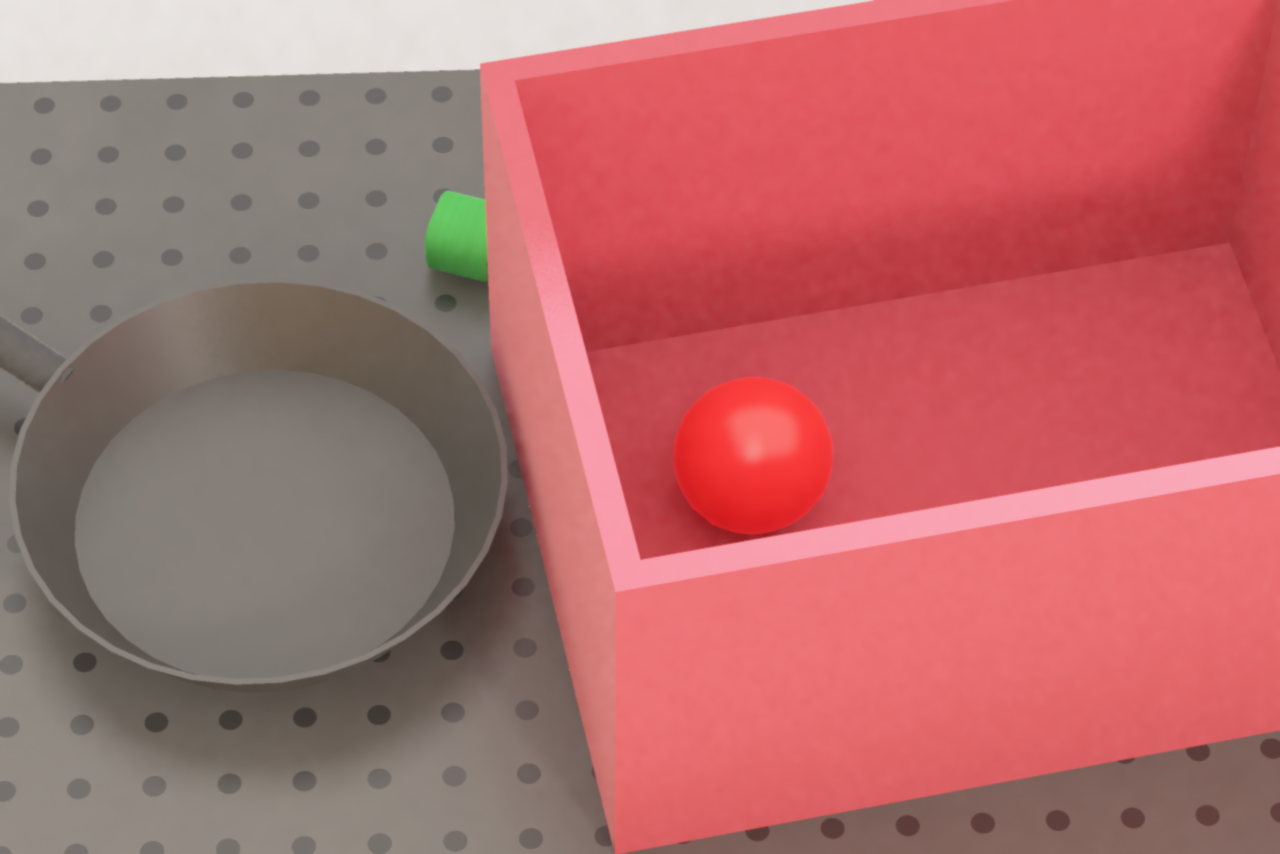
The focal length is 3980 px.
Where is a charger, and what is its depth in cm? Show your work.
Location: (458, 237)
Edges: (453, 273), (472, 197)
Size in the image = √((472 - 453)² + (273 - 197)²) = 78 px
Actual size ≈ 4.0 cm
Depth = focal length × actual size / size in the image = 3980 × 4.0 / 78 = 204.1 cm
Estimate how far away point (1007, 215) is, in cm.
200.0
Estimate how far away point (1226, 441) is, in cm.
198.5
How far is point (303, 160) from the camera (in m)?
2.09
